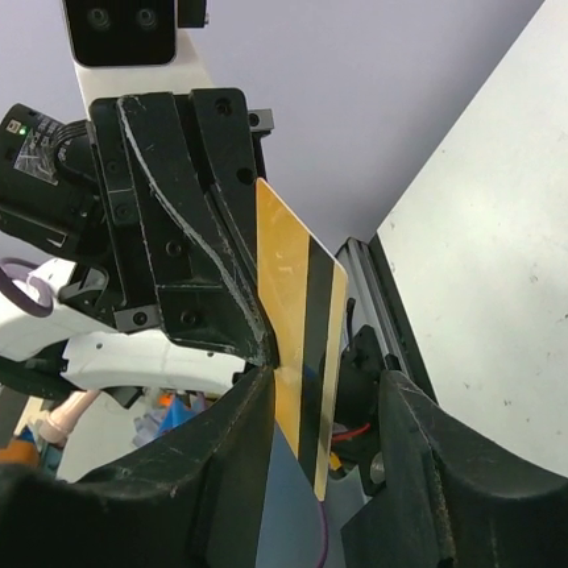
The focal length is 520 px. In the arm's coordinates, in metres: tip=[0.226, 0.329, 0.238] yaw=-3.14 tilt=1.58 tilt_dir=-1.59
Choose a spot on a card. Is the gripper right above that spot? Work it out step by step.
Card: at (301, 310)
Where the gripper would land: (325, 379)
Offset right in the image: about 0.012 m (measured parallel to the ground, though from here the point appears left of the landing spot)
Offset up in the image: about 0.010 m
Image right, in the arm's axes = (cos(yaw), sin(yaw)) = (cos(-3.14), sin(-3.14)) = (-1.000, -0.002)
Image up, in the arm's axes = (-sin(yaw), cos(yaw)) = (0.002, -1.000)
Move = offset right * image right + offset up * image up = 0.012 * (-1.000, -0.002) + 0.010 * (0.002, -1.000) = (-0.012, -0.010) m
Target = tip + move = (0.226, 0.329) + (-0.012, -0.010) = (0.214, 0.319) m
Distance to move = sqrt((-0.012)^2 + (-0.010)^2) = 0.016 m
Lined up (within 0.02 m)? 0.016 < 0.02, so yes
